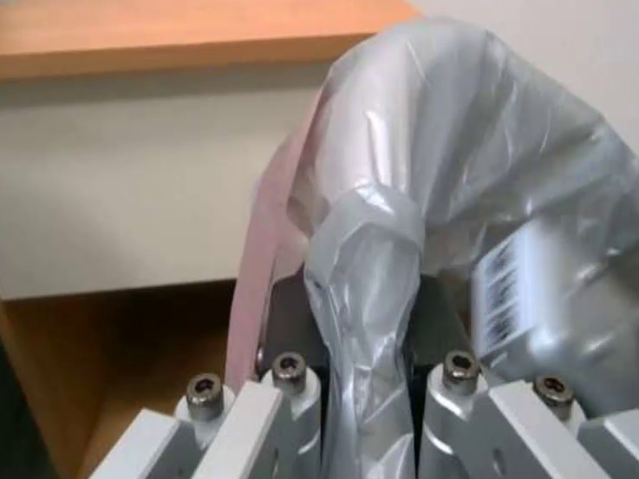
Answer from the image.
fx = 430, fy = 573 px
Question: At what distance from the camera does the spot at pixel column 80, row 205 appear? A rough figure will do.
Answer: The spot at pixel column 80, row 205 has a depth from the camera of 346 millimetres.

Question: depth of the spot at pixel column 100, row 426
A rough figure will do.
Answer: The depth at the spot at pixel column 100, row 426 is 544 millimetres.

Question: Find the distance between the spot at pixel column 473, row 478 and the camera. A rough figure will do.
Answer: The depth of the spot at pixel column 473, row 478 is 87 millimetres.

